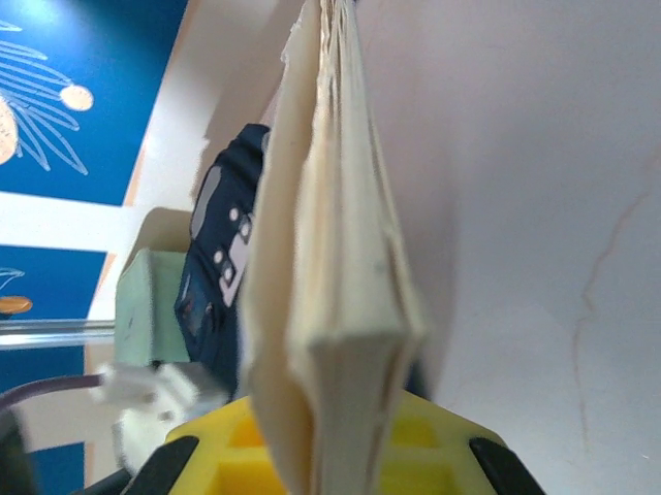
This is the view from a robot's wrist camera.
> Camera distance of the spot at (535, 66)?
About 10.1 in
> Which is the closer of the two, the spot at (521, 109) or the spot at (624, 130)?
The spot at (624, 130)
> Which is farther away in this picture, the spot at (16, 174) or the spot at (475, 408)?
The spot at (16, 174)
> What's the camera depth reading for the spot at (647, 129)?
About 8.1 in
> Tell me the distance from the viewpoint to the spot at (569, 235).
About 9.2 in
